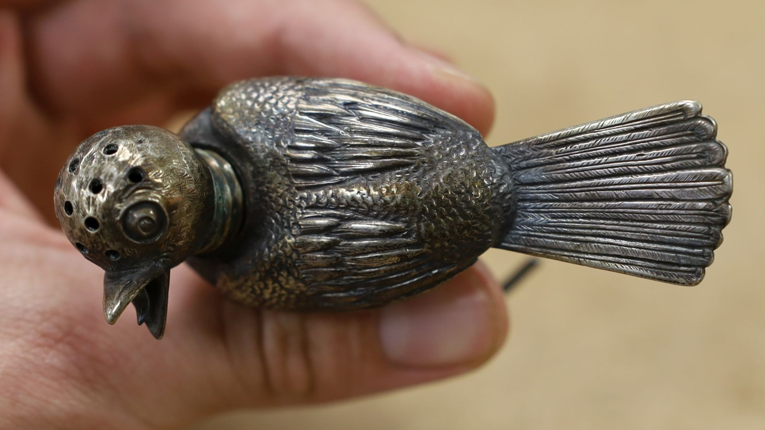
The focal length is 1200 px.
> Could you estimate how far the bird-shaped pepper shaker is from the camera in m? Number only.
0.198
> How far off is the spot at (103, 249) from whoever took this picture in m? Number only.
0.184
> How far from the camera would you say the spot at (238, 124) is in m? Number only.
0.202
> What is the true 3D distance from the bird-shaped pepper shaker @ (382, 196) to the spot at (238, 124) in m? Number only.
0.028
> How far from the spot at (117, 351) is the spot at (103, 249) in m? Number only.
0.034
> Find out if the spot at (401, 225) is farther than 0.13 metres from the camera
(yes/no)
Yes
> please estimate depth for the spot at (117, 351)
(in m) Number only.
0.213
